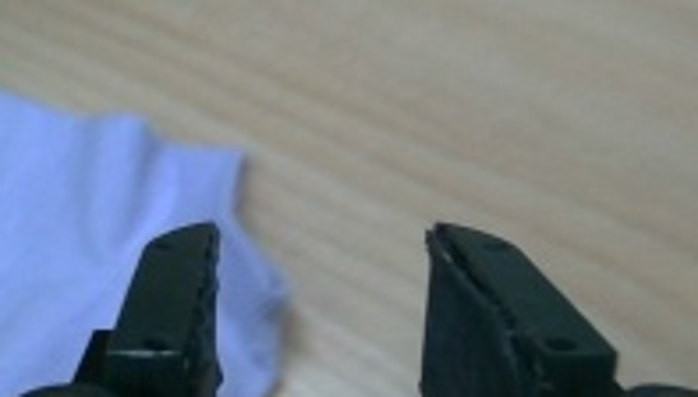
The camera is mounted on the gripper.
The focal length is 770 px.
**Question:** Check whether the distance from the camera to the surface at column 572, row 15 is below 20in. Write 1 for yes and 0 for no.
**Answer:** 1

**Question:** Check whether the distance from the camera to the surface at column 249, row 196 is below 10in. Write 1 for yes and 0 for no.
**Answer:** 1

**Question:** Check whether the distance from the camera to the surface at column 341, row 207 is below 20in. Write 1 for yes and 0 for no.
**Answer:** 1

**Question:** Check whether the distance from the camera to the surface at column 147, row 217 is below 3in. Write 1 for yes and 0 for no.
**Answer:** 0

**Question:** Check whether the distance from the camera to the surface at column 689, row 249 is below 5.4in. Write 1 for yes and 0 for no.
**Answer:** 0

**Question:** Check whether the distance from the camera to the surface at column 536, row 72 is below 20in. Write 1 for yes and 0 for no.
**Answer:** 1

